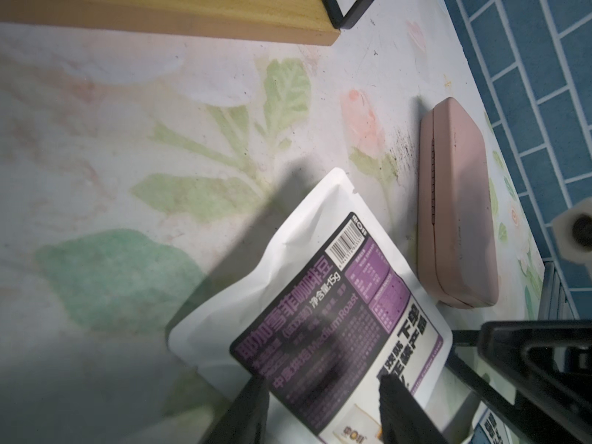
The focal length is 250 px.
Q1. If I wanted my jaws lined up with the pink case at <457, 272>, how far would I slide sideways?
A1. right 86 mm

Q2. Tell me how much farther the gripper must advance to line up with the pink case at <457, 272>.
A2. ~70 mm

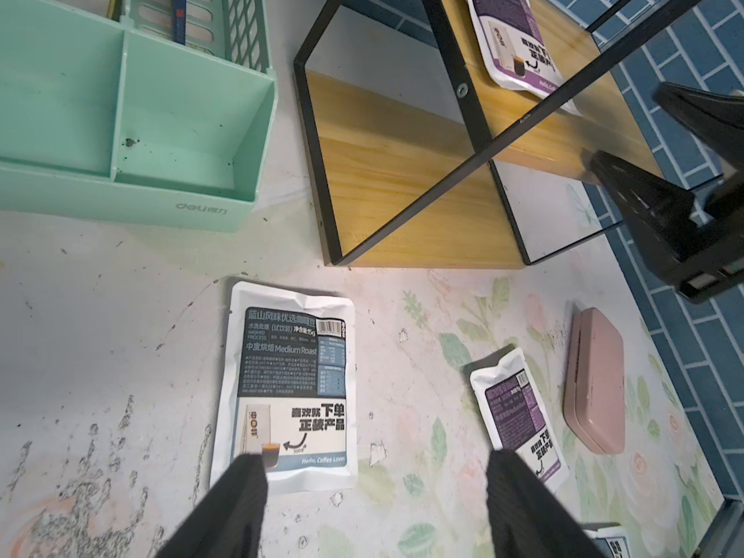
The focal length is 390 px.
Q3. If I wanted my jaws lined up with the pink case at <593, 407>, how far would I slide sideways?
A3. right 235 mm

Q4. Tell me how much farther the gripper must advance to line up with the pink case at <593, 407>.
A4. ~233 mm

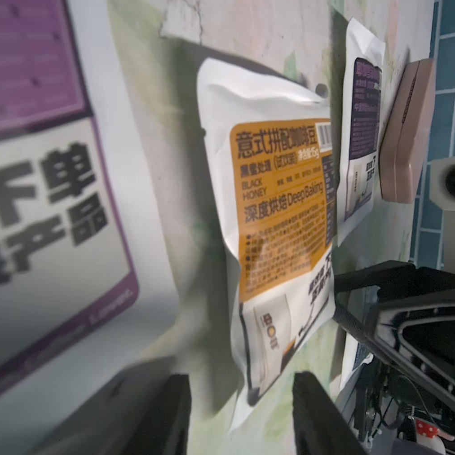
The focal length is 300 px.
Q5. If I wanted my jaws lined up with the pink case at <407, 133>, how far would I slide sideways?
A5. right 158 mm

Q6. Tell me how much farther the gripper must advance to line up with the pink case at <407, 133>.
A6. ~221 mm

